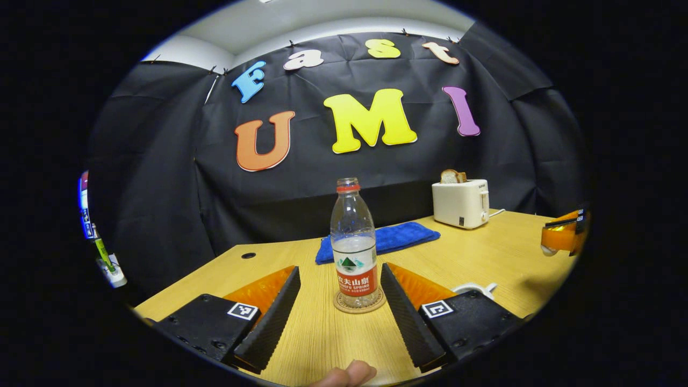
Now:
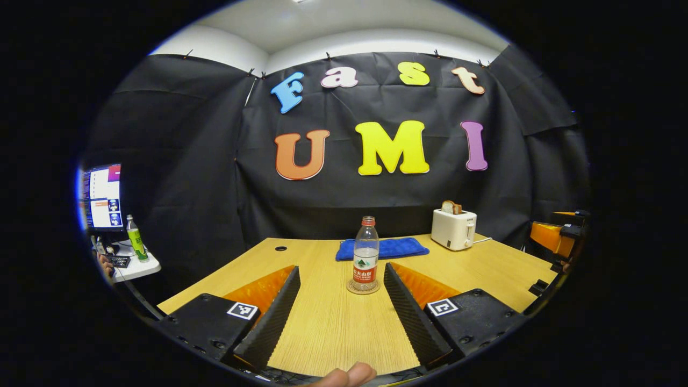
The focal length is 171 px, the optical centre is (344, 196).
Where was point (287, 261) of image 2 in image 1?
[255, 269]
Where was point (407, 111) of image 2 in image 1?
[381, 81]
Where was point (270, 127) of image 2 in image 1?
[230, 119]
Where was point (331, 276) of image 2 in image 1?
[312, 284]
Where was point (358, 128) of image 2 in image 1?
[327, 102]
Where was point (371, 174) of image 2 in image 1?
[348, 151]
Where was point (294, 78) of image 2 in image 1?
[255, 67]
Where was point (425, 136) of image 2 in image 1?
[406, 103]
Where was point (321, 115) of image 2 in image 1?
[284, 97]
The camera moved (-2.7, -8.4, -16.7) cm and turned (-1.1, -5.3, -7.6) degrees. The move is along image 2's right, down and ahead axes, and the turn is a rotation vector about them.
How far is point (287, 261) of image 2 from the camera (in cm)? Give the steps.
Same point in image 1: (255, 269)
Lens distortion: too large to triangulate
Depth ≈ 57.8 cm
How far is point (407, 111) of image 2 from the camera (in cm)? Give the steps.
Same point in image 1: (381, 81)
Lens distortion: too large to triangulate
Depth ≈ 74.8 cm
